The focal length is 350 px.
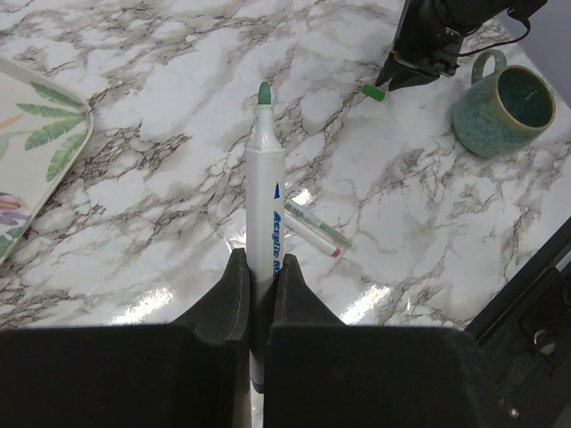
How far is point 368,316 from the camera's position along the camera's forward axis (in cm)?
39.9

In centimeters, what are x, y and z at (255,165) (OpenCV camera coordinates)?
(-1.0, -1.6, 10.4)

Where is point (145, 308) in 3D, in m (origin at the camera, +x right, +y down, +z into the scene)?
(-0.142, 0.090, 0.346)

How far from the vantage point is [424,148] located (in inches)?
18.85

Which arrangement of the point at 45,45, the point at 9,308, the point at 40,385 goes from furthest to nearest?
the point at 45,45 > the point at 9,308 > the point at 40,385

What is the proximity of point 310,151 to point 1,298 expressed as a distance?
1.155 ft

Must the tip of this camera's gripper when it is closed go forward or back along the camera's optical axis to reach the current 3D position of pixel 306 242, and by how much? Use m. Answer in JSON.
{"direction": "forward", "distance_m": 0.255}

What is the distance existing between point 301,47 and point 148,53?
0.648 feet

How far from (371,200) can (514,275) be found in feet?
0.726

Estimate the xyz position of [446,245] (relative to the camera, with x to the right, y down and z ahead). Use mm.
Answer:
(204, 35, 447)

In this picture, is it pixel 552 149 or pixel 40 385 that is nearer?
pixel 40 385

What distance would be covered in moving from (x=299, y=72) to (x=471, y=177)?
0.914ft

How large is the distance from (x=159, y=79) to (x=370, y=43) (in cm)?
30.3

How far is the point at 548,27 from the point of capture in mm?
583

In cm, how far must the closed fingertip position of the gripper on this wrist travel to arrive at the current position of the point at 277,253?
3.4

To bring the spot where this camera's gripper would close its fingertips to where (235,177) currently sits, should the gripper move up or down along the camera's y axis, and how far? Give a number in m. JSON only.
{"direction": "up", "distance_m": 0.065}

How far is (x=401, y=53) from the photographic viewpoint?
1.269 ft

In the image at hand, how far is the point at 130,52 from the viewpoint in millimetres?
414

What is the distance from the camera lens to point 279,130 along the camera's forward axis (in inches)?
17.06

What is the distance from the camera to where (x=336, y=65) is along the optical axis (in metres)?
0.481

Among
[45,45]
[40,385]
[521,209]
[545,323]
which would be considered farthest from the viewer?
[521,209]

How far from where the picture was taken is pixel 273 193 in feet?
0.354

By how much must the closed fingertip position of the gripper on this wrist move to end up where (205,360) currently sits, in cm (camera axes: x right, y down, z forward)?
(-0.4, 0.0, -10.4)

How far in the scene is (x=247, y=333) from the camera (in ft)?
0.226

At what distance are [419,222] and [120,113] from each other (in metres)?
0.382

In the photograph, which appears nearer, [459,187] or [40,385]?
[40,385]

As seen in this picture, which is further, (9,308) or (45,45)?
(45,45)
